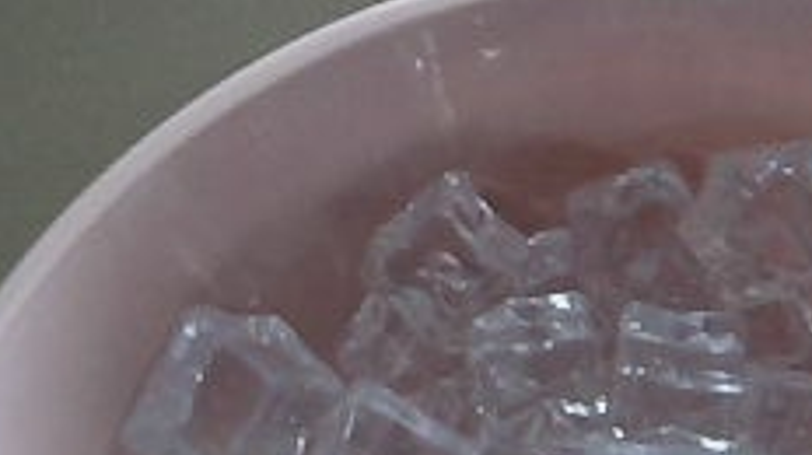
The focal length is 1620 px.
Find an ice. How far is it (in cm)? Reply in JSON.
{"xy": [239, 390], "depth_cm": 25.0}
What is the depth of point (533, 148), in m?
0.24
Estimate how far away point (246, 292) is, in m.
0.25
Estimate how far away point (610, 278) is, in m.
0.25
